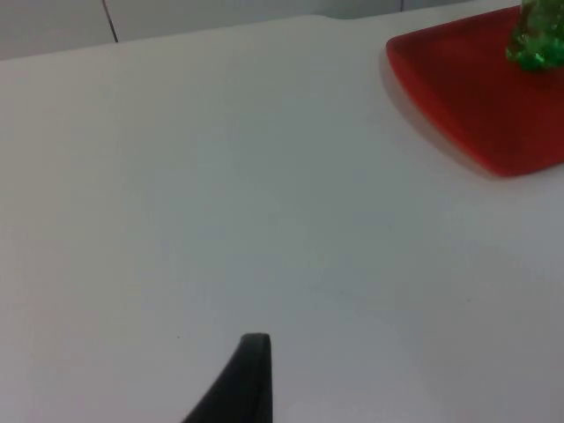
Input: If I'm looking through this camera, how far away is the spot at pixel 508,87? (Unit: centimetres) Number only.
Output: 61.7
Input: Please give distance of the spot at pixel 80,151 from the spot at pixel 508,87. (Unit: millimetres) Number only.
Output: 480
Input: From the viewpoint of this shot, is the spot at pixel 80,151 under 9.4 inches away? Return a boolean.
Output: false
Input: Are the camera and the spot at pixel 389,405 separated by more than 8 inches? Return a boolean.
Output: true
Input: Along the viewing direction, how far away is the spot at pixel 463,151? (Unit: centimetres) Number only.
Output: 55.5
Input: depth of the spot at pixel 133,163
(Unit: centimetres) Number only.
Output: 56.8
